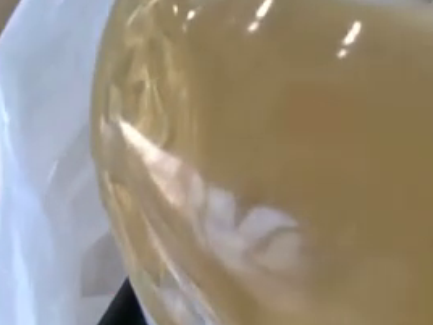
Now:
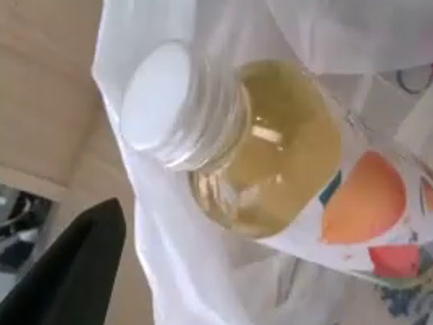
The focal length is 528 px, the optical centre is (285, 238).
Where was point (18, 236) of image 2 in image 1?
out of view
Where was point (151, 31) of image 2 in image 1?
[73, 33]
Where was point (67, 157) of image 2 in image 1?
out of view
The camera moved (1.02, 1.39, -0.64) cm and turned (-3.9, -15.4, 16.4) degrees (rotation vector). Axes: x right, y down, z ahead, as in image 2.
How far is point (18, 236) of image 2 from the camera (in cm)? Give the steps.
Match in image 1: out of view, so can't triangulate
Depth ≈ 175.9 cm
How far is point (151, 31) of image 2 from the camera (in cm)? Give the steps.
Match in image 1: (73, 33)
Lens distortion: small
With the camera's turn undone = (73, 33) rotated by (3.9, 15.4, -16.4) degrees = (170, 55)
Parallax in y = 55 - 31 = 24 px
Pixels from centre = 55 - 238 = -183 px
Depth = (focal length · move down - pixels from centre · move ahead) / parallax = (528 · 1.39 - (-183) · (-0.64)) / 24 = (733.92 - 117.12) / 24 = 616.8 / 24 = 25.7 cm
